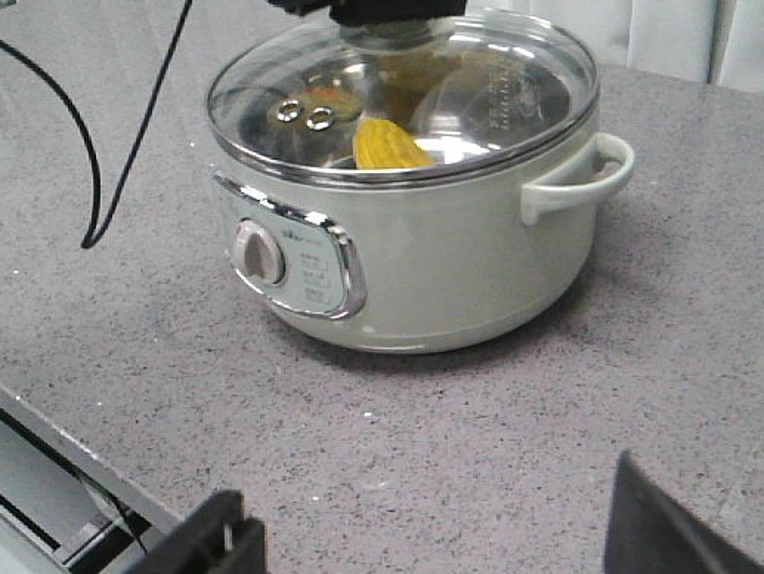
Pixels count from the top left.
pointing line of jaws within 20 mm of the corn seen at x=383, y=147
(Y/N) N
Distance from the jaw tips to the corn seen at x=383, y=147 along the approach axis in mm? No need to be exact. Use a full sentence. Only counting the approach direction, the corn seen at x=383, y=147 is forward of the fingertip plane by 398 mm.
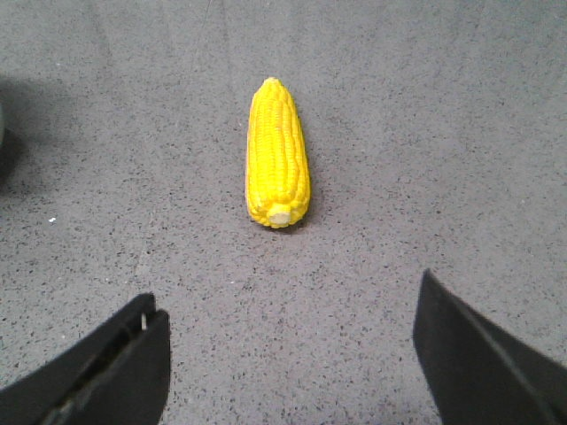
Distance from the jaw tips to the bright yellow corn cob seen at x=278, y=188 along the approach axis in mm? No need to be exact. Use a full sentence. Only counting the approach direction, the bright yellow corn cob is forward of the fingertip plane by 210 mm.
